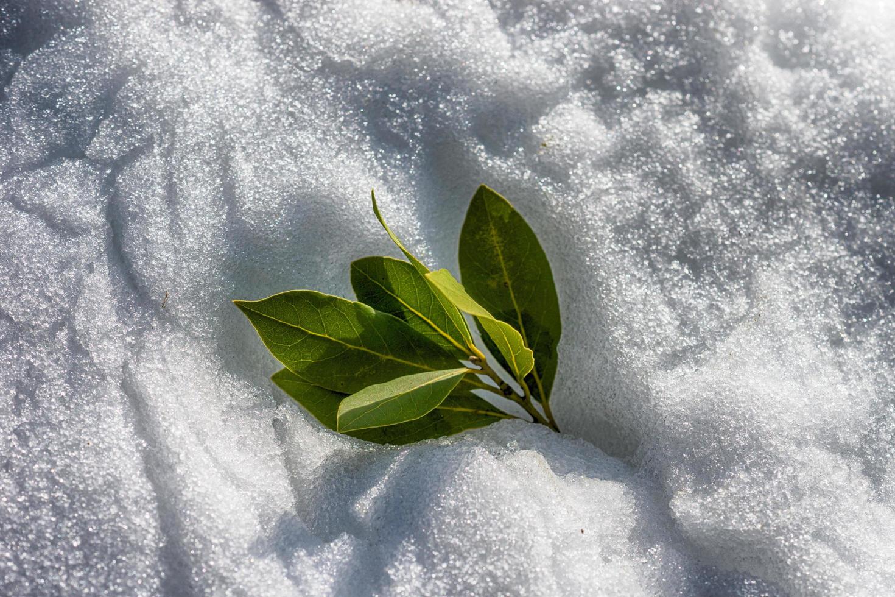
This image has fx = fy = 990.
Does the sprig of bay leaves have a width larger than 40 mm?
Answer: yes
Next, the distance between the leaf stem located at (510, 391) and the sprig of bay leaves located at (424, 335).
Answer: about 40 mm
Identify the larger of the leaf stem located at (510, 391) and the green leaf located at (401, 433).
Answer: the green leaf
